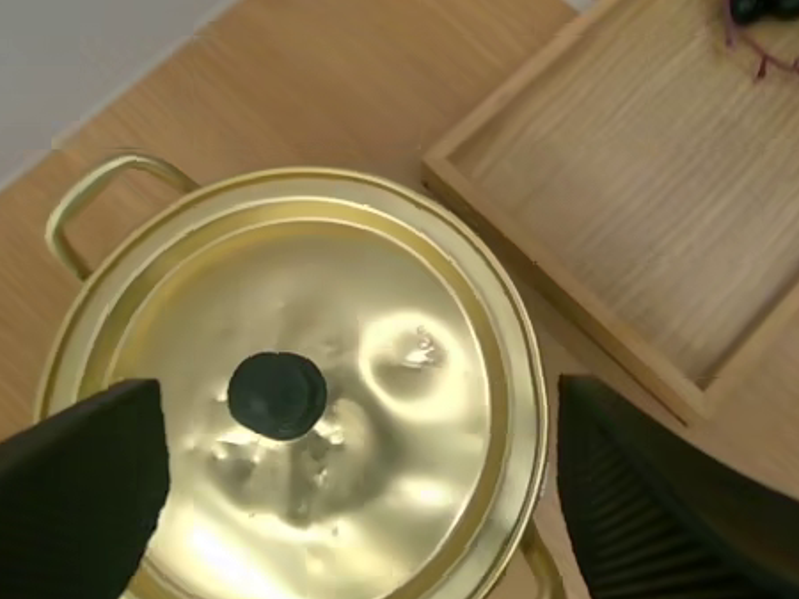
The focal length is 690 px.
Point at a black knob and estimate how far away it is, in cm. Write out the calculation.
Position in the image: (276, 391)
Endpoints: (276, 352), (276, 441)
Apparent size = 441 - 352 = 89 px
Real size ~ 2.7 cm
Distance = focal length * real size / apparent size = 690 * 2.7 / 89 = 20.9 cm
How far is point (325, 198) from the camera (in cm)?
25.0
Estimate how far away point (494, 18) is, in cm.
35.9
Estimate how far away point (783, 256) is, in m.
0.301
